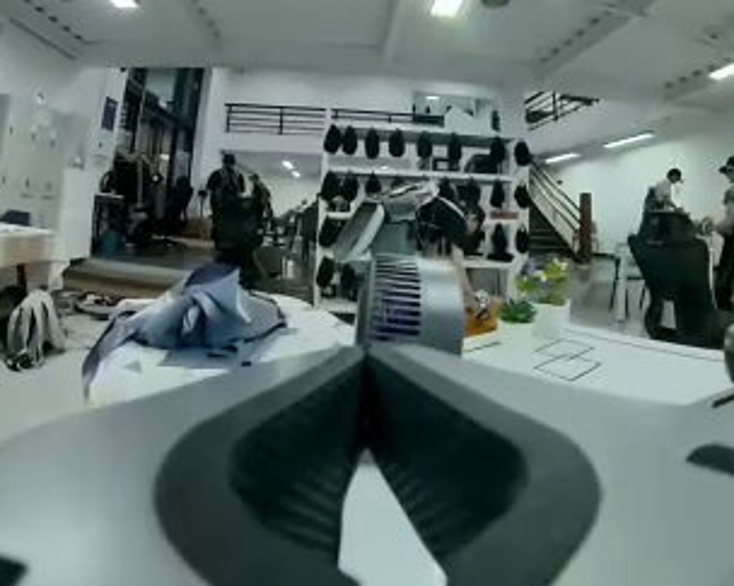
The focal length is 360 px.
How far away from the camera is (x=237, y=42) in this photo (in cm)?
309.0

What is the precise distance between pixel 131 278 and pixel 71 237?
89.8cm

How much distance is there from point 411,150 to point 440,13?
4.057ft

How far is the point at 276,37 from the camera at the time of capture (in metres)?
3.00

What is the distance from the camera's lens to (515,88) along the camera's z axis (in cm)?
341.6

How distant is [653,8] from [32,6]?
5.61 meters

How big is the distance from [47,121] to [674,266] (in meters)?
4.87

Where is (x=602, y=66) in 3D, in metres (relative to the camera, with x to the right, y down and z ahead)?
(2.693, -2.321, 3.101)

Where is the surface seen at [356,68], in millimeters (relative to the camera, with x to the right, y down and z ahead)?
(-109, -2317, 3304)

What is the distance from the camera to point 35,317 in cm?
169.9

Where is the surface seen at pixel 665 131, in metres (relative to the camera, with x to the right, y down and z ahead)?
(4.068, -1.860, 3.789)

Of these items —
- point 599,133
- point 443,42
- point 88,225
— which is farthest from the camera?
point 599,133

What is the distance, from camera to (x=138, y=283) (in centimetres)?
325.0

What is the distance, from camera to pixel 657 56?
106.15 inches

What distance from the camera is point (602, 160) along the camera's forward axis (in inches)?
175.72

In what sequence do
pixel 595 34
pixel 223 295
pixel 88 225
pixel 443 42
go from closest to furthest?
pixel 223 295 → pixel 595 34 → pixel 443 42 → pixel 88 225

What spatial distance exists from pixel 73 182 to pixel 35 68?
4.106 ft

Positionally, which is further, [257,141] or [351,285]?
[257,141]

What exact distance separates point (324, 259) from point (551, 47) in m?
3.12

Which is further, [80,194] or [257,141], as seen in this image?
[257,141]

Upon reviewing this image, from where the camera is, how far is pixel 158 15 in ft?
8.01

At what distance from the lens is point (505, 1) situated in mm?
1787

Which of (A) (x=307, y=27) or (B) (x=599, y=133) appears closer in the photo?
(A) (x=307, y=27)
